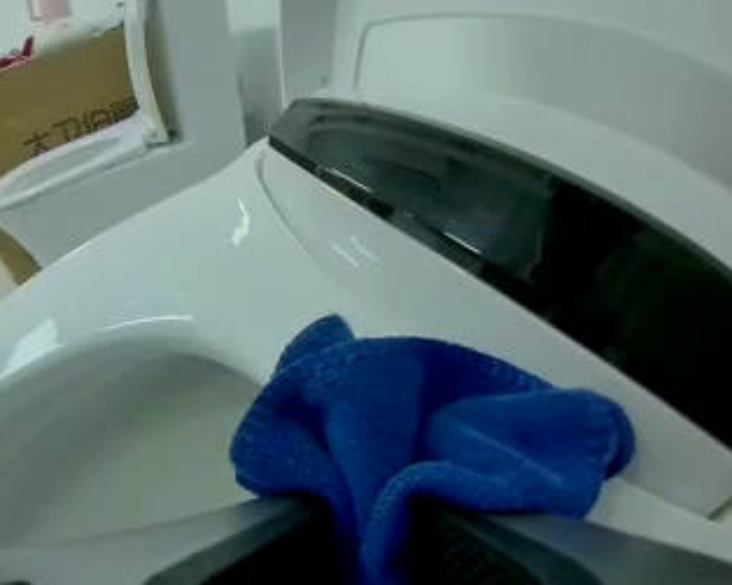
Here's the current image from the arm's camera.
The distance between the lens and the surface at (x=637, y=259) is 9.3 centimetres.
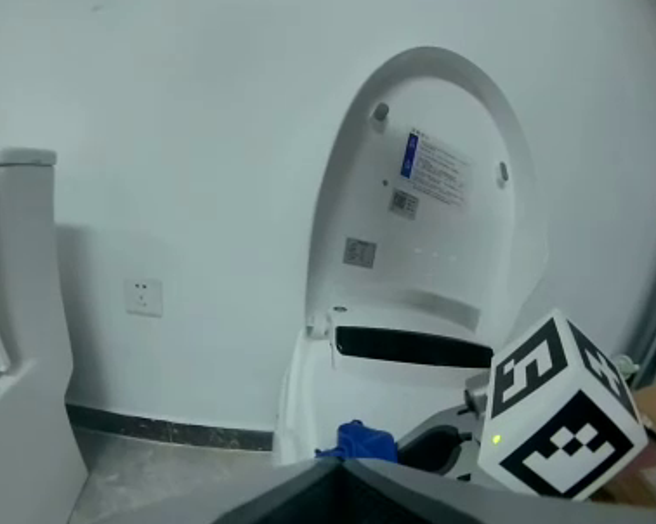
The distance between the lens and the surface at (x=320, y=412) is 25.6 centimetres.
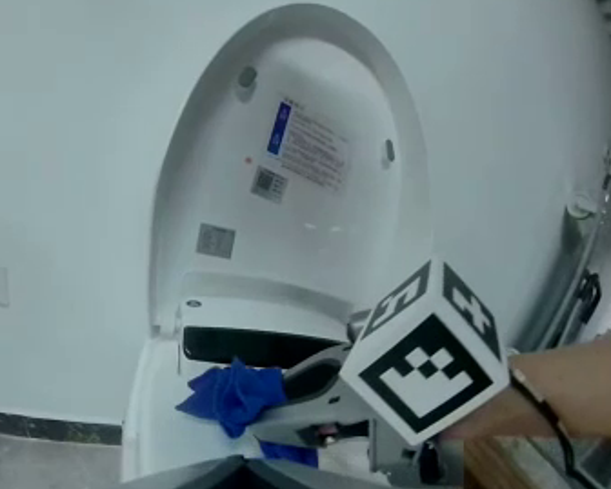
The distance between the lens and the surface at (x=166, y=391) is 24.0 centimetres.
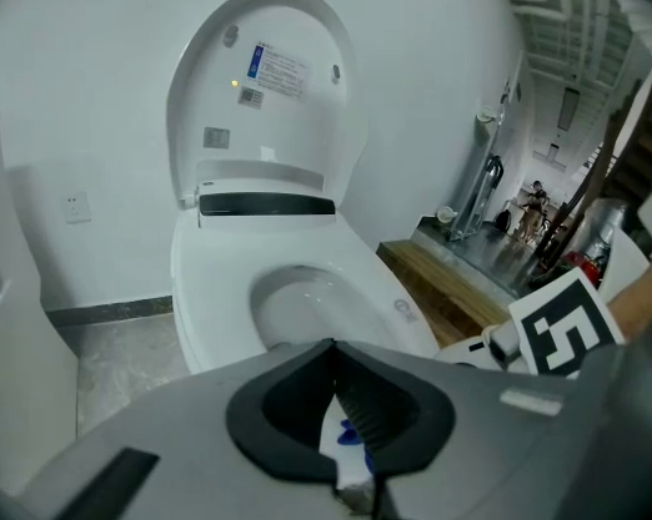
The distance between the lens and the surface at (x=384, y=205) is 94.0 centimetres.
